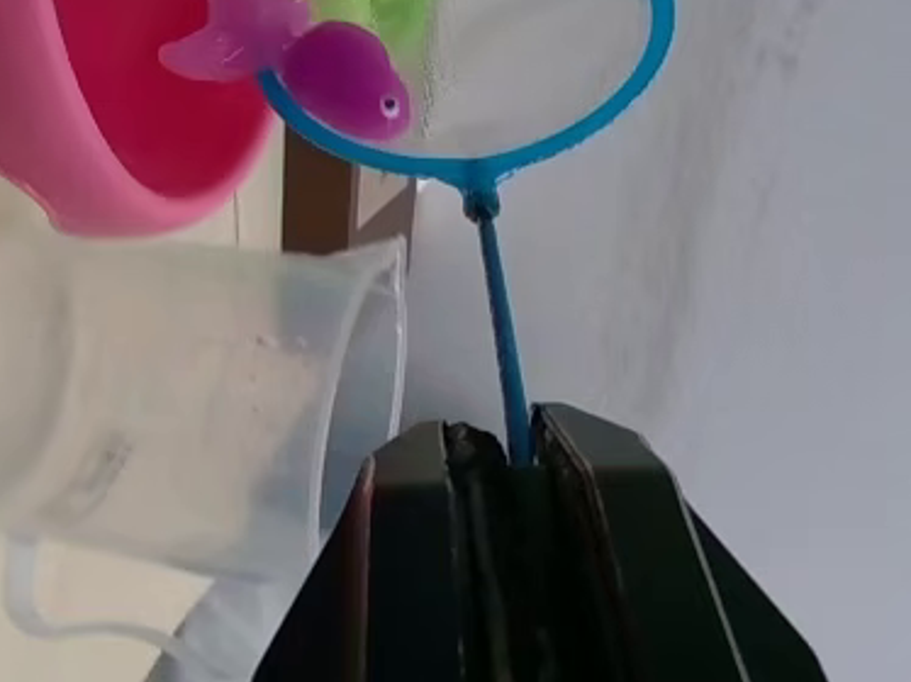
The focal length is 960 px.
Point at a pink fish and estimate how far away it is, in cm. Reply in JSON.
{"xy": [317, 59], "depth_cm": 16.4}
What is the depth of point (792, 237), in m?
0.757
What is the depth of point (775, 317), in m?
0.780
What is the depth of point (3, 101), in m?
0.129
